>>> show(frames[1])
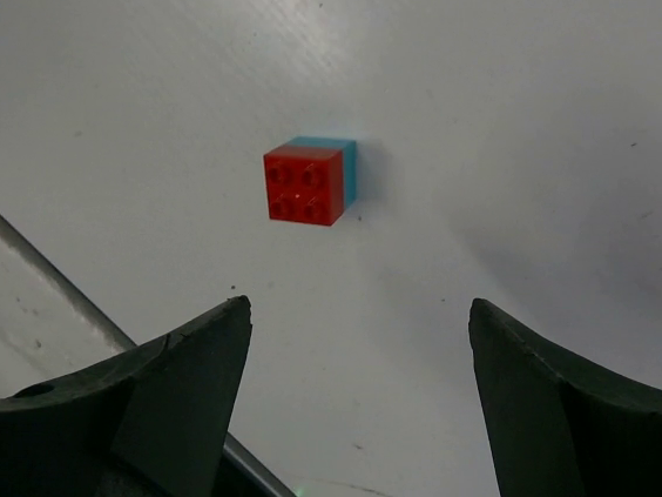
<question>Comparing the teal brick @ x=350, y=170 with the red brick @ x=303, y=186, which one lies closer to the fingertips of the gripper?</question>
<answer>the red brick</answer>
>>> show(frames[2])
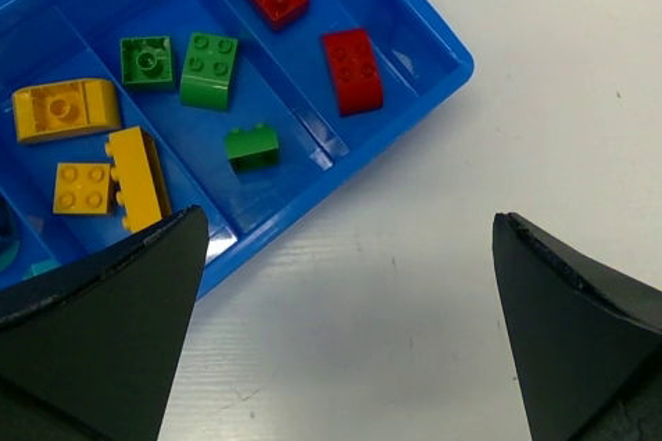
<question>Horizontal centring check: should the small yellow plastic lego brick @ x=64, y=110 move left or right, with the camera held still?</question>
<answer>right</answer>
